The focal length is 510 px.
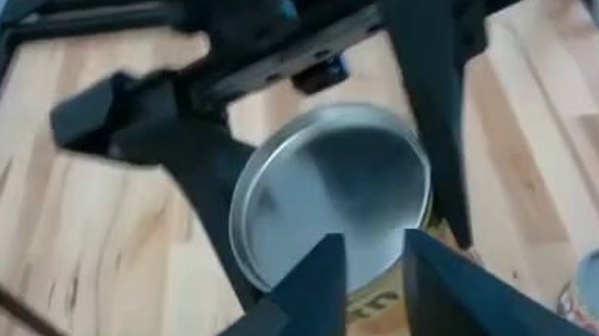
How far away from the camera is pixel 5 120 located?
0.585 meters

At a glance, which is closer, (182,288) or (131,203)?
(182,288)

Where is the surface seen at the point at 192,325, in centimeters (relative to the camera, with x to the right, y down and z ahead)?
(-8.7, 12.9, 41.7)

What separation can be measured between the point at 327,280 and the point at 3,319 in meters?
0.454

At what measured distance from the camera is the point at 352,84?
56.4 cm

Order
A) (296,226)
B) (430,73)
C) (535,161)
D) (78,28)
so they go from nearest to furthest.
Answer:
(430,73), (296,226), (535,161), (78,28)

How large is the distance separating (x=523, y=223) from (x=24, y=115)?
544mm

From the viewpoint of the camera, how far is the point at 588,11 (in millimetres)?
601

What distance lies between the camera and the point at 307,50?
0.177m

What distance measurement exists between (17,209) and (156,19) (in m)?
0.292

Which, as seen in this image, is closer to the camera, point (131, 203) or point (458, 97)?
point (458, 97)

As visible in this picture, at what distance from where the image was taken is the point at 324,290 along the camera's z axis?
0.076 meters

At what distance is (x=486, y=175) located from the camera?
47.4cm

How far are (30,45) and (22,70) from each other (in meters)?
0.048

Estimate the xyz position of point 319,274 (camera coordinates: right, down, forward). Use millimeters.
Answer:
(3, 17, 82)

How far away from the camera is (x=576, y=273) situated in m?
0.353

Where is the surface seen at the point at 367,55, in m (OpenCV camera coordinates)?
(0.082, -0.133, 0.592)

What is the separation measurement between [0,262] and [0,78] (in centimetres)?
26.1

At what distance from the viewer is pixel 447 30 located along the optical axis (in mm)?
143

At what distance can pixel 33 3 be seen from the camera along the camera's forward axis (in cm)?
68.4

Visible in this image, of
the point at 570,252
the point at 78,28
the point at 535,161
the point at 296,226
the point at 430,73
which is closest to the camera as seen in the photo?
the point at 430,73

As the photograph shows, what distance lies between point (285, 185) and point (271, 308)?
10.3 centimetres

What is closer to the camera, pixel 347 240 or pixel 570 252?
pixel 347 240
